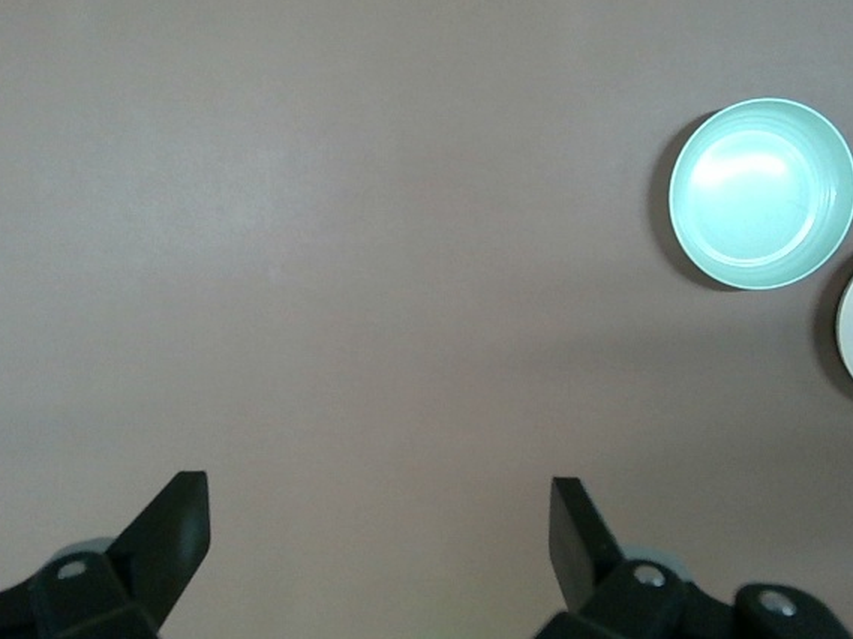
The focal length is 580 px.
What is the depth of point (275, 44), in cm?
60.9
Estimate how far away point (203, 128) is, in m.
0.617
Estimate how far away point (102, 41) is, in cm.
60.8
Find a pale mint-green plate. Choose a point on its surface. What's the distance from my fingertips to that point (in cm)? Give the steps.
Where the fingertips would meet: at (380, 505), depth ≈ 16.4 cm
Pale mint-green plate: at (763, 189), depth ≈ 62.0 cm
Ahead = object depth − fingertip depth = 62.0 − 16.4 = 45.6 cm
Right of the fingertips ≈ 38.3 cm
Down from the fingertips ≈ -16.5 cm
Straight-line distance = √(ahead² + right² + down²) = √(45.6² + 38.3² + (-16.5)²) = 61.8 cm
